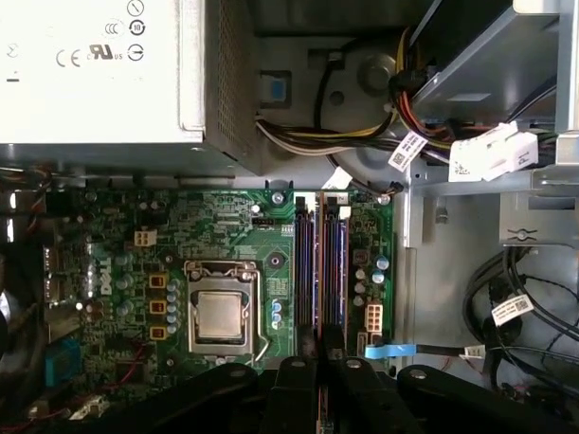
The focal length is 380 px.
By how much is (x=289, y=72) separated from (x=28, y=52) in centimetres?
17.6

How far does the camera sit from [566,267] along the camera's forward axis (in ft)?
0.874

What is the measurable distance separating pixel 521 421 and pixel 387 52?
0.792ft

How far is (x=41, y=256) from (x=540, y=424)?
0.791 ft

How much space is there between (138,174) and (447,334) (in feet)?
0.825

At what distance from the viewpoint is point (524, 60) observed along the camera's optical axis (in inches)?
5.64

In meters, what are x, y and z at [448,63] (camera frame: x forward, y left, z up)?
(0.162, -0.069, 0.066)

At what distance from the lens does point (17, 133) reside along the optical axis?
0.118m

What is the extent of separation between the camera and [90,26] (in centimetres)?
11.6

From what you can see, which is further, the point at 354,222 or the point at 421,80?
the point at 354,222

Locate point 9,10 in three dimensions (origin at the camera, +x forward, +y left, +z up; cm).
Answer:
(11.7, 8.7, 6.4)

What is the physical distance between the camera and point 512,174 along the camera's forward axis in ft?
0.438

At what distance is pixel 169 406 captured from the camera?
0.089 metres

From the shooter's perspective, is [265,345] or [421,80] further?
[265,345]

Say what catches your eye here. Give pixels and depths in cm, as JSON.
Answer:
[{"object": "square silver processor", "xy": [217, 316], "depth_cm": 25.8}, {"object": "green motherboard", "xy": [128, 267], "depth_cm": 26.4}]

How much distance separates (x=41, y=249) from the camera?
0.214m

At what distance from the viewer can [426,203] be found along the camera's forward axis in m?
0.270

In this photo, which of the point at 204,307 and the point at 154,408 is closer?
the point at 154,408
